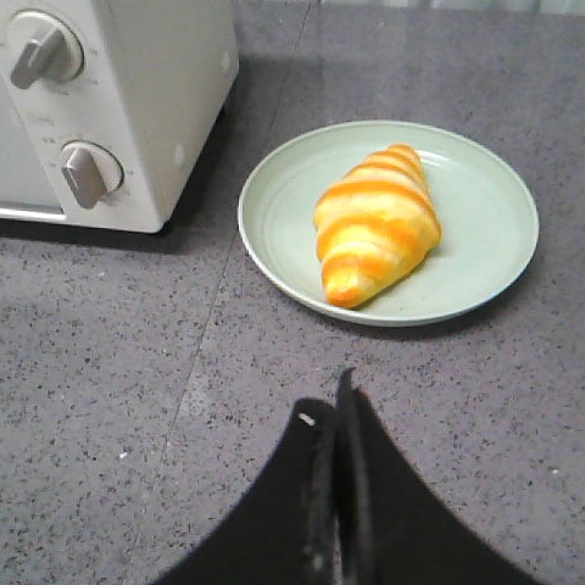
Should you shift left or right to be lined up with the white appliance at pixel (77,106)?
Left!
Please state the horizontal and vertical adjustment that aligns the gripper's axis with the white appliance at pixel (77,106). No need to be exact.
Shift 5 in left and 2 in up.
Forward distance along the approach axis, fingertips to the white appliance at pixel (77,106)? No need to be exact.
Still 9 in.
